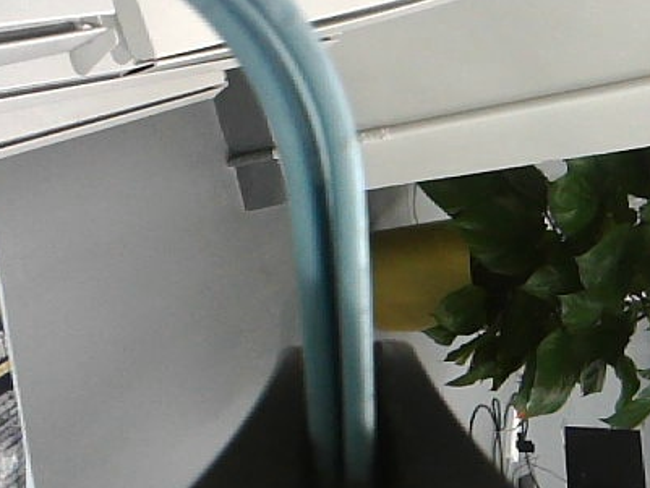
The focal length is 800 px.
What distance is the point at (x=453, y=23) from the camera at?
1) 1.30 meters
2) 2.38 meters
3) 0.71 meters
1
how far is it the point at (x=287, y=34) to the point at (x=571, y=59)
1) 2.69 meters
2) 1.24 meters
2
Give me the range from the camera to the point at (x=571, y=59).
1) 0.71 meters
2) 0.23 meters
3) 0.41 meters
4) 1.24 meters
4
